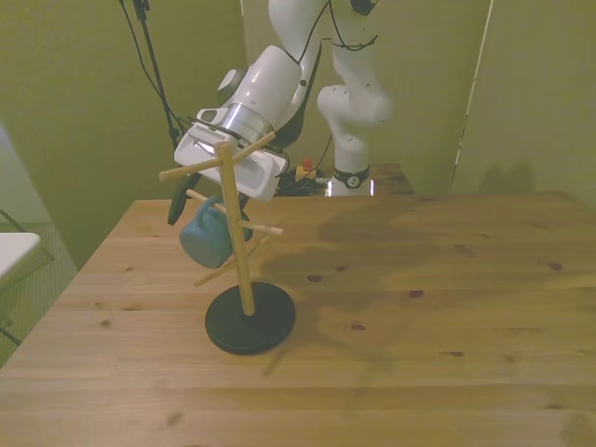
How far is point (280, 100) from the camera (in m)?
0.62
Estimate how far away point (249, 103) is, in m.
0.60
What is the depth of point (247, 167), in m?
0.59
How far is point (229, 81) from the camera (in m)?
0.65
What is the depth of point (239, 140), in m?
0.60
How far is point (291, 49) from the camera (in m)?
0.77
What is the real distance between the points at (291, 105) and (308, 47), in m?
0.13
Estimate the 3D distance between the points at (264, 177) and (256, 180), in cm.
1.5
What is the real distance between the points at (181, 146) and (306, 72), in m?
0.30
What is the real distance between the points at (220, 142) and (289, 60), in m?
0.18
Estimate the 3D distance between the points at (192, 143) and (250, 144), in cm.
10.9
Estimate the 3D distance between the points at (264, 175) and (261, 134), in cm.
7.7
